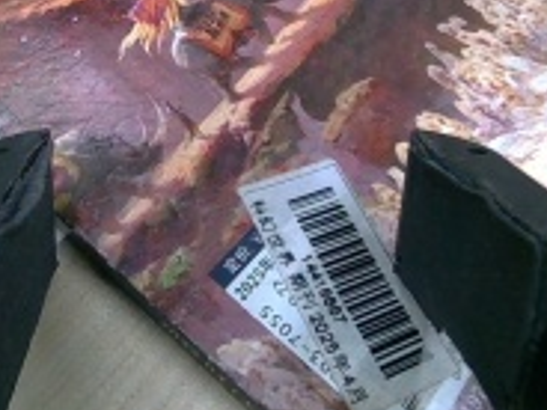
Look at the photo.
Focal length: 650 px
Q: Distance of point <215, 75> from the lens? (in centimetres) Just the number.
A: 16.2
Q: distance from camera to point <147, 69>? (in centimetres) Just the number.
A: 15.9
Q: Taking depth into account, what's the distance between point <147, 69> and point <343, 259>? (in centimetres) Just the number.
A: 6.7
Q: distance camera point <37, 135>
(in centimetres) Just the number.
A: 9.6
